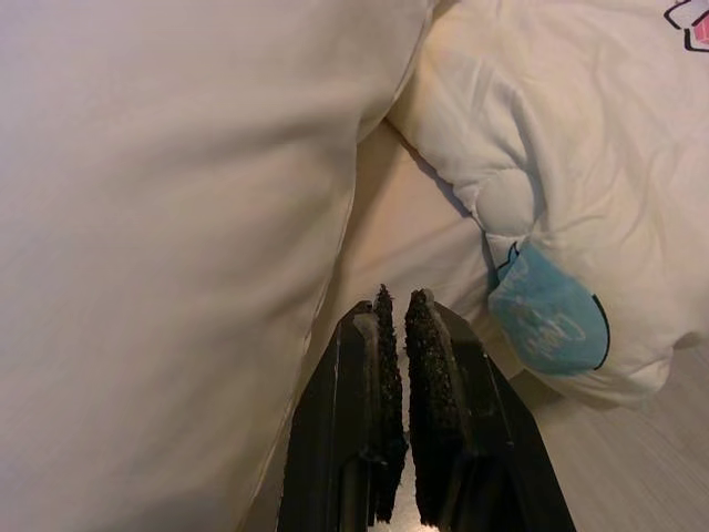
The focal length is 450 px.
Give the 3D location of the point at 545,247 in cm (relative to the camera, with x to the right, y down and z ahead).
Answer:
(10.2, -0.7, 23.9)

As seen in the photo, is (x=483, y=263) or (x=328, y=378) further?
(x=483, y=263)

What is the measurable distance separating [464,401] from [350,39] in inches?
5.84

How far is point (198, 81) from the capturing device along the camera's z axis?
12.7cm

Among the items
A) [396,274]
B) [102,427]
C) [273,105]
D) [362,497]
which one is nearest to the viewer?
[362,497]

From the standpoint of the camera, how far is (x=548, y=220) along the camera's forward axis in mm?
238

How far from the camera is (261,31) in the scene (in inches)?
5.54

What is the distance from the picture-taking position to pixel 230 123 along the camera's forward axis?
0.13m

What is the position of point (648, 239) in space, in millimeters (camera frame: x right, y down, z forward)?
(154, -11, 233)

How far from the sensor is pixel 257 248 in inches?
5.18

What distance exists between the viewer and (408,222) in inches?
10.29

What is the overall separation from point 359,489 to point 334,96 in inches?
5.20

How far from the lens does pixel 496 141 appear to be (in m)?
0.25

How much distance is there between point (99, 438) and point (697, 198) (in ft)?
0.94

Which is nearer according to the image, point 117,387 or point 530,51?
point 117,387

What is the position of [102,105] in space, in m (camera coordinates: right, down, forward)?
(-0.066, -0.040, 0.116)

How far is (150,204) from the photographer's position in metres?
0.11

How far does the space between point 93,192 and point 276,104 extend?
58 millimetres

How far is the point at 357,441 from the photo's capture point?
68 mm

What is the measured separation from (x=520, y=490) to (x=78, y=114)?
0.13 meters

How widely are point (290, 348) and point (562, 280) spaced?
15.9cm

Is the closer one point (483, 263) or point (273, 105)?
point (273, 105)

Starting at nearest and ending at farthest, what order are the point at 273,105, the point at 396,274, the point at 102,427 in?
the point at 102,427 < the point at 273,105 < the point at 396,274
